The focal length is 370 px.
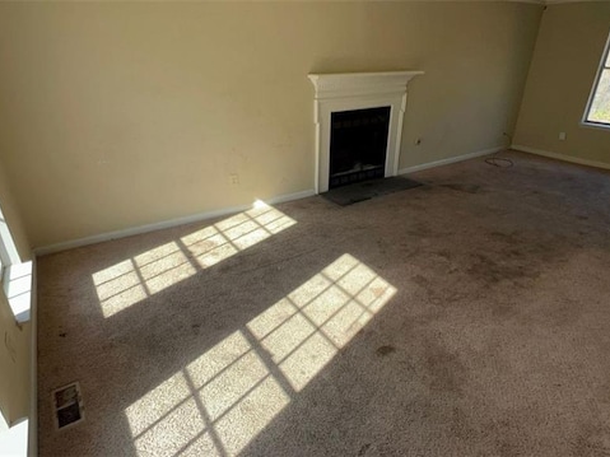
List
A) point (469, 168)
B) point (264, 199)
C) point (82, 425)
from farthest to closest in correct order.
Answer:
1. point (469, 168)
2. point (264, 199)
3. point (82, 425)

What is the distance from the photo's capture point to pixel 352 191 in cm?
423

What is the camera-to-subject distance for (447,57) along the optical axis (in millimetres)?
4556

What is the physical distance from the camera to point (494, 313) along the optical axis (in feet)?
7.52

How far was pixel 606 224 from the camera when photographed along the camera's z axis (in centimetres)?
349

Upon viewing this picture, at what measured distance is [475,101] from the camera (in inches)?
204

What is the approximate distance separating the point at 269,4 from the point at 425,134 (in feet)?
8.76

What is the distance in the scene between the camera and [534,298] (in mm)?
2439

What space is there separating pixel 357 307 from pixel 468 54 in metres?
4.03

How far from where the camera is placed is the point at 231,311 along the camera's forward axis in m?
2.30

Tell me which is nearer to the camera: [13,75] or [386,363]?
[386,363]

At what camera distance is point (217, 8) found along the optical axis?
2.90 metres

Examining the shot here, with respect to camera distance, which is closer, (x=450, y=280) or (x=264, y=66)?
(x=450, y=280)

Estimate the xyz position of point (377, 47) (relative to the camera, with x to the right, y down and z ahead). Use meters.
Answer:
(0.78, -1.93, 3.93)

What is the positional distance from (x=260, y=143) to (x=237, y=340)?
2086 mm

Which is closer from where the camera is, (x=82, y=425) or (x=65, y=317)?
(x=82, y=425)

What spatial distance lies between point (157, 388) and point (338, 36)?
134 inches

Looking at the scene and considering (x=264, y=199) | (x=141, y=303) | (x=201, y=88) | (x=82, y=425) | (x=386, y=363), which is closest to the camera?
(x=82, y=425)

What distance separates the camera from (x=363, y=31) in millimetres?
3747

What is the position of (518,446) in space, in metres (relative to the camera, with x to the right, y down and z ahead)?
(0.89, 0.91, 1.53)

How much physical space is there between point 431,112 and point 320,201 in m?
2.06

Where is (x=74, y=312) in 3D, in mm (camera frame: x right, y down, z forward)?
(-1424, 520, 2263)

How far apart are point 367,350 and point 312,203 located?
7.10ft
